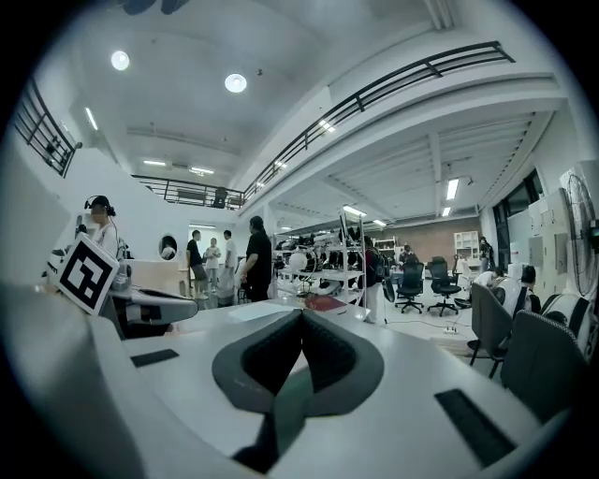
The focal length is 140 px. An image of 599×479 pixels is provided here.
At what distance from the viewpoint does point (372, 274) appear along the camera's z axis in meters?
2.350

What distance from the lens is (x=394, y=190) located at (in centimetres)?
306.6

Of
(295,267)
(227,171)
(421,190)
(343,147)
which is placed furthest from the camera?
(227,171)

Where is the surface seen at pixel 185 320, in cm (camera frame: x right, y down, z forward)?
(-60.6, 41.7, 55.3)

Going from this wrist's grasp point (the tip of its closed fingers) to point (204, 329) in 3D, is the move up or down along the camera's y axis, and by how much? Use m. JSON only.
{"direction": "down", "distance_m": 0.357}

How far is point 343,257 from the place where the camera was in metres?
1.804

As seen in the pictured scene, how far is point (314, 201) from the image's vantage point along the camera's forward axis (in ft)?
13.396

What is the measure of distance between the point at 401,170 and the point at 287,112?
3.537 metres

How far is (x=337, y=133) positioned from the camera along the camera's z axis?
5.462 feet

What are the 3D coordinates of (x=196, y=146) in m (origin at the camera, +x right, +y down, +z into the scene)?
(-4.752, -4.245, 4.739)

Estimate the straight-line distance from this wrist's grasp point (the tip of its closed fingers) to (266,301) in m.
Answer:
0.981

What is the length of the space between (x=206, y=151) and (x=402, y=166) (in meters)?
7.579

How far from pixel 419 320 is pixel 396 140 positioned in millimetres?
3011

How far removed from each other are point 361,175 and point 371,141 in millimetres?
1256

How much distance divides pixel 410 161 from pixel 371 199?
6.032 feet

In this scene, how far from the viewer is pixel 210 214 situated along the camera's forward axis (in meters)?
4.510

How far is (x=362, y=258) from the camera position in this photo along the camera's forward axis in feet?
7.047

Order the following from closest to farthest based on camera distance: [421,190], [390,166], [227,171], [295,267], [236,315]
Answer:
[236,315]
[295,267]
[390,166]
[421,190]
[227,171]

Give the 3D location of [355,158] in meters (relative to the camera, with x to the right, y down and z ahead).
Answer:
(0.737, -1.140, 1.724)

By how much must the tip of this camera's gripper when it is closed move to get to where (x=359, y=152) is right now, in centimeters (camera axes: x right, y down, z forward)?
(76.0, -120.8, 147.4)

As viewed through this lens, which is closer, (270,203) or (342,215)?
(342,215)

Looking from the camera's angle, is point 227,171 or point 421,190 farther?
point 227,171

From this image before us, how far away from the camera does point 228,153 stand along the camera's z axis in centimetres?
569.8

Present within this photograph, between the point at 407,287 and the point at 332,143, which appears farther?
the point at 407,287

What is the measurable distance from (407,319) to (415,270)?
1.103 meters

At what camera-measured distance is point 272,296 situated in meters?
3.119

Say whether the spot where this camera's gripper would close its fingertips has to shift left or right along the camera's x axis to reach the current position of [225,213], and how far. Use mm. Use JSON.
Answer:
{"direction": "left", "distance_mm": 2899}
